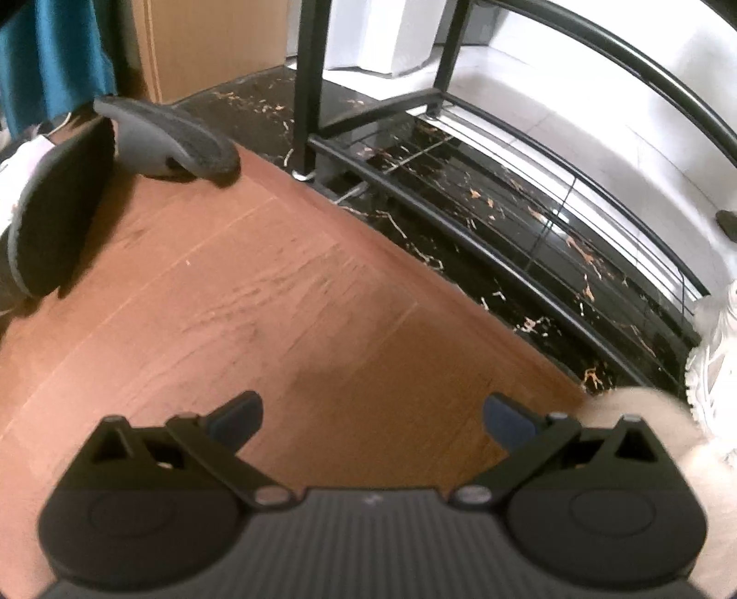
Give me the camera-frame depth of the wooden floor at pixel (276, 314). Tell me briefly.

Close to 27.4 centimetres.

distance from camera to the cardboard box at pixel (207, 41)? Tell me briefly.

Looks like 40.7 centimetres.

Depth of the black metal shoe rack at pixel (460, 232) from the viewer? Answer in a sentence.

Its depth is about 28.5 centimetres.

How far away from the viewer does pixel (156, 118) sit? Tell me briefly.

About 28.4 centimetres.

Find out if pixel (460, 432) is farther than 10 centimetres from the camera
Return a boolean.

True

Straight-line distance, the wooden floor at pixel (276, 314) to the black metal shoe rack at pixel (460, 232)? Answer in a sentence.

They're about 17.2 centimetres apart.

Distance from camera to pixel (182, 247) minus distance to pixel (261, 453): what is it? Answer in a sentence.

It's 7.9 centimetres deeper.

